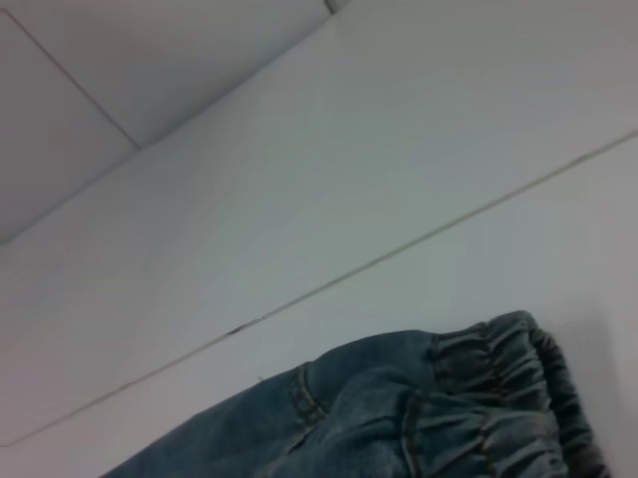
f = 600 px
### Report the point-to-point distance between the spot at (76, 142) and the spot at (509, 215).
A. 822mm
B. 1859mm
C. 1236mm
A

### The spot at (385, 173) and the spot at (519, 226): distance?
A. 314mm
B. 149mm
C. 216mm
B

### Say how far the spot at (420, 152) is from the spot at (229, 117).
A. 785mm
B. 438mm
B

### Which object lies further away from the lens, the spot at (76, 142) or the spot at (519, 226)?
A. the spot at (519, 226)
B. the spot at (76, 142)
B

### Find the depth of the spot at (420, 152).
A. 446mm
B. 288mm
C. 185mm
A

